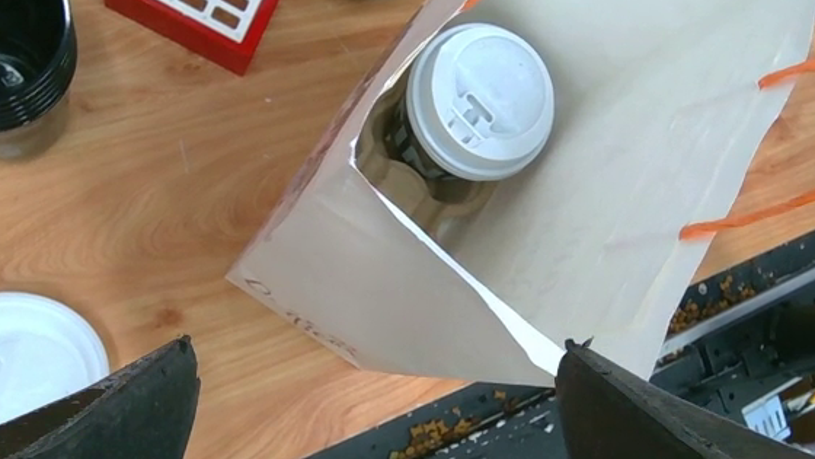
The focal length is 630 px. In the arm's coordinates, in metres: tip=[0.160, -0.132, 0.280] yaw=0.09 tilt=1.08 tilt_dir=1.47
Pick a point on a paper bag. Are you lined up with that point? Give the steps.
Paper bag: pixel (627, 144)
Where the gripper would land if lowered vertically: (232, 369)
Error right in the picture ≈ 0.151 m
Error up in the picture ≈ 0.104 m
Picture right, in the arm's axes = (cos(yaw), sin(yaw)) = (cos(0.09), sin(0.09)) = (0.996, 0.090)
Picture up, in the arm's axes = (-sin(yaw), cos(yaw)) = (-0.090, 0.996)
Move = error right · picture right + error up · picture up = 0.151 · (0.996, 0.090) + 0.104 · (-0.090, 0.996) = (0.141, 0.117) m
Goal = tip + move = (0.160, -0.132) + (0.141, 0.117) = (0.301, -0.015) m
Distance to move = √(0.141² + 0.117²) = 0.183 m
Lined up (within 0.02 m)? 0.183 ≥ 0.02, so no
